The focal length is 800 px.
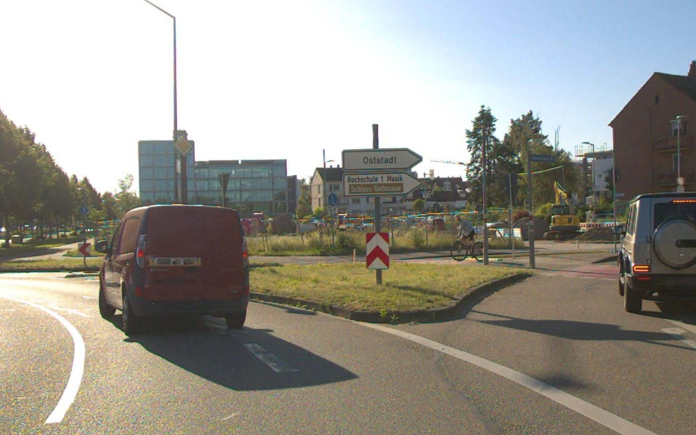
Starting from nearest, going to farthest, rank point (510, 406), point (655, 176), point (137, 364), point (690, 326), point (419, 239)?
point (510, 406)
point (137, 364)
point (690, 326)
point (419, 239)
point (655, 176)

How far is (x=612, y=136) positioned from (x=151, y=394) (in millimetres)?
70572

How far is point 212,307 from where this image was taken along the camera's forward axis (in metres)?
11.0

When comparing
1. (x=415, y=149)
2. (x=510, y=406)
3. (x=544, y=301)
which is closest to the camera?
(x=510, y=406)

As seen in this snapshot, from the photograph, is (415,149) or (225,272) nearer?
(225,272)

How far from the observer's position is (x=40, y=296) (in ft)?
58.3

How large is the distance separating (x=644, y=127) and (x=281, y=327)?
6448 cm

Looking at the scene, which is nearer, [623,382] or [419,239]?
[623,382]

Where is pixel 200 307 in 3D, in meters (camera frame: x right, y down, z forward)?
(-1.98, 1.16, 10.87)

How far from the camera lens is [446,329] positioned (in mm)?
11217

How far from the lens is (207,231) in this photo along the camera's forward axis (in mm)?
11057

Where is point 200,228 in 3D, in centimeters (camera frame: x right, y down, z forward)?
(-201, 14, 1102)

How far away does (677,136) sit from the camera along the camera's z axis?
65.6 metres

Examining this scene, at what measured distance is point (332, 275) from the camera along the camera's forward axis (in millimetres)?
19869

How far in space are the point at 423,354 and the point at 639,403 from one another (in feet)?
9.80

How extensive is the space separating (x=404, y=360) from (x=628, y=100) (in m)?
67.5

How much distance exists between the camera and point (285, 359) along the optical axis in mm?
8894

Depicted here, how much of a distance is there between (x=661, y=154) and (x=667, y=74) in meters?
6.74

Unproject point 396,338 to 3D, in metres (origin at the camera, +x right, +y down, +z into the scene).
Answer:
(0.63, 1.49, 10.31)

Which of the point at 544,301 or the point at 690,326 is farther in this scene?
the point at 544,301

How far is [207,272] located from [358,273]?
1011cm

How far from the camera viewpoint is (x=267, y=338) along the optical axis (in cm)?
1037

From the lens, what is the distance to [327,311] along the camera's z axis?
549 inches
